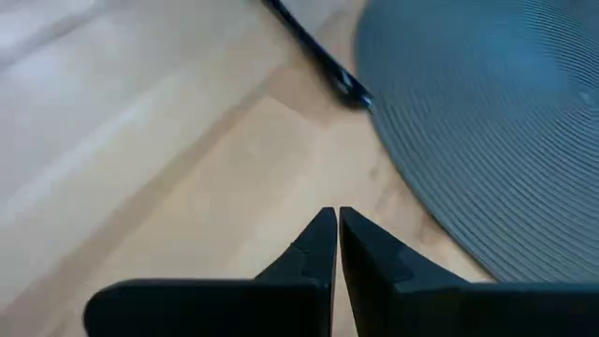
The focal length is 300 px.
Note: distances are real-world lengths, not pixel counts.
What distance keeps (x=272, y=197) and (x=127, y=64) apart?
0.387ft

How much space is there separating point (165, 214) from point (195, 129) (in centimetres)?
4.9

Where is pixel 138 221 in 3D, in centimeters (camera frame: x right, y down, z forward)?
(-7.4, 2.2, 13.5)

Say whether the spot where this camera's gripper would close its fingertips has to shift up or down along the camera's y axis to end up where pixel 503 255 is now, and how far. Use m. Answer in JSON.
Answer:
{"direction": "down", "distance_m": 0.025}

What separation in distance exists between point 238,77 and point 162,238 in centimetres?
10.4

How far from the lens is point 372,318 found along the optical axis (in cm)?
6.0

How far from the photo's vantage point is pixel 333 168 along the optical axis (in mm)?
166

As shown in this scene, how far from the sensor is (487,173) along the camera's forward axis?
0.182 metres

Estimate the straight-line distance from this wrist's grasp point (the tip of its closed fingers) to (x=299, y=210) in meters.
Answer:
0.043

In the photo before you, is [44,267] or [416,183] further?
[416,183]

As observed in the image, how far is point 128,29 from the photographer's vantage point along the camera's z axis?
0.619 feet

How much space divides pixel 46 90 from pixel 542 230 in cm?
28.1

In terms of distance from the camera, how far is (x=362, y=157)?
0.173 metres

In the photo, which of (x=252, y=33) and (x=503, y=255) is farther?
(x=252, y=33)

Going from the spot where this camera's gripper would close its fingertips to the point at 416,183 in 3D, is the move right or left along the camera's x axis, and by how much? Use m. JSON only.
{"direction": "right", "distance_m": 0.054}

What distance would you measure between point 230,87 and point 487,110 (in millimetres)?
174

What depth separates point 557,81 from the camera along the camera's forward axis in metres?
0.240

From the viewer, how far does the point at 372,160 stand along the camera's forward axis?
173 millimetres

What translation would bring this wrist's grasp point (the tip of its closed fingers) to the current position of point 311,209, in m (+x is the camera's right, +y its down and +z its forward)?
(-0.006, 0.000, 0.043)

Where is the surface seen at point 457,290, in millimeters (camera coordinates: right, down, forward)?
(18, 14, 34)

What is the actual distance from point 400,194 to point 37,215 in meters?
0.171

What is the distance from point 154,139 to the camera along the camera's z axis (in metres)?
0.155

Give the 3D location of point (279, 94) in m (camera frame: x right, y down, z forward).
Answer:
(-0.014, -0.047, 0.185)

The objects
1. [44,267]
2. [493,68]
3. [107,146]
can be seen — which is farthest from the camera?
[493,68]

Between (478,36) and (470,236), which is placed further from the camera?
(478,36)

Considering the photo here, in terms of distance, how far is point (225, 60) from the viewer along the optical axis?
190 millimetres

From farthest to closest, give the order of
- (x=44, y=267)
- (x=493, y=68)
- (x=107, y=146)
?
(x=493, y=68)
(x=107, y=146)
(x=44, y=267)
